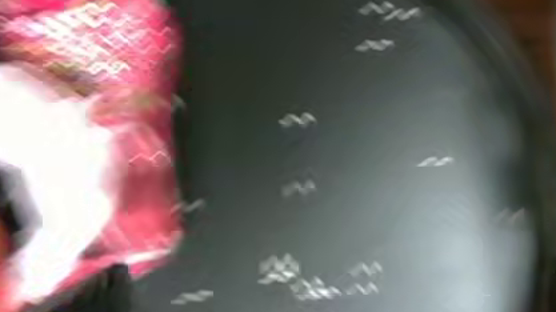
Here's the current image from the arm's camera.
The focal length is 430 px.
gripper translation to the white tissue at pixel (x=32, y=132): left by 11cm; up by 0cm; forward by 7cm
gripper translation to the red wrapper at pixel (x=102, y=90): left by 9cm; up by 1cm; forward by 9cm
